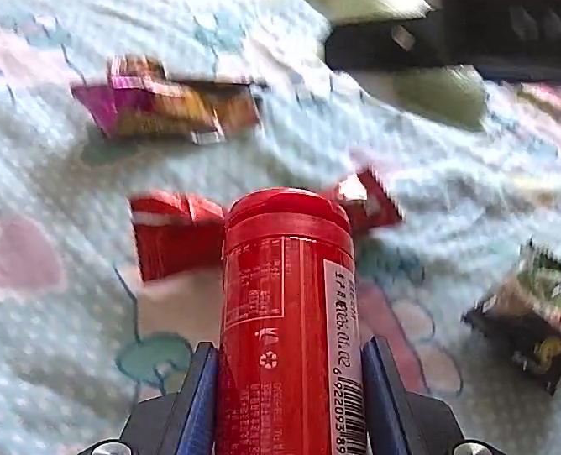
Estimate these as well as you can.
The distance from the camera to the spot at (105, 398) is 14.6 centimetres.
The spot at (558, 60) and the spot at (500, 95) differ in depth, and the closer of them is the spot at (558, 60).
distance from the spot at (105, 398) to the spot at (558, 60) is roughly 15.5 centimetres
